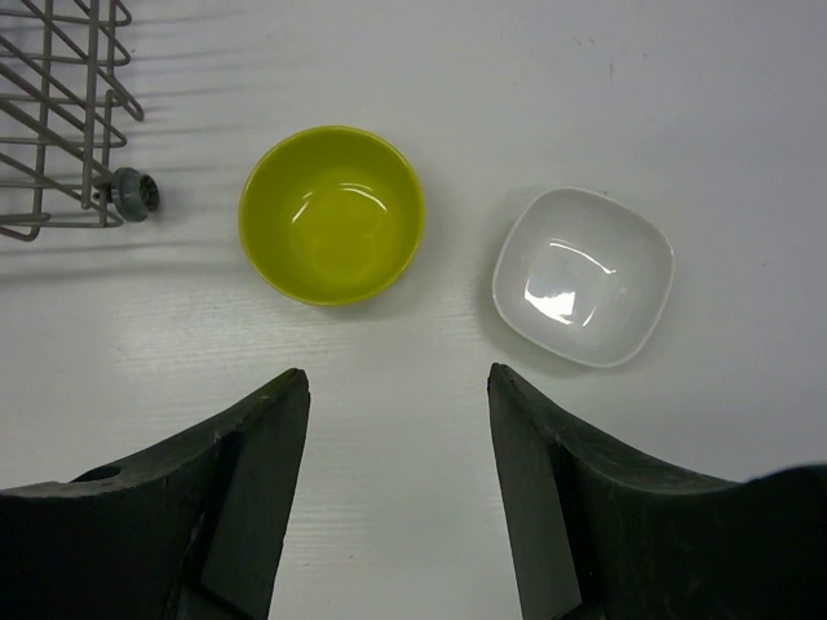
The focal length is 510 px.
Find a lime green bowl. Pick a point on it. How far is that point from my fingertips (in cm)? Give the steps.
Where the fingertips would meet: pixel (398, 379), depth ≈ 14.9 cm
Lime green bowl: pixel (332, 215), depth ≈ 35.1 cm
Forward = object depth - fingertip depth = 35.1 - 14.9 = 20.2 cm
Right of the fingertips ≈ -5.2 cm
Down from the fingertips ≈ -8.7 cm
Total distance = √(forward² + right² + down²) = √(20.2² + (-5.2)² + (-8.7)²) = 22.6 cm
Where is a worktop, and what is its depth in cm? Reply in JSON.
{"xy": [646, 78], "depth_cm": 37.0}
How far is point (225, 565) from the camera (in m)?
0.08
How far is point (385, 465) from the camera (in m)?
0.34
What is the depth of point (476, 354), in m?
0.35
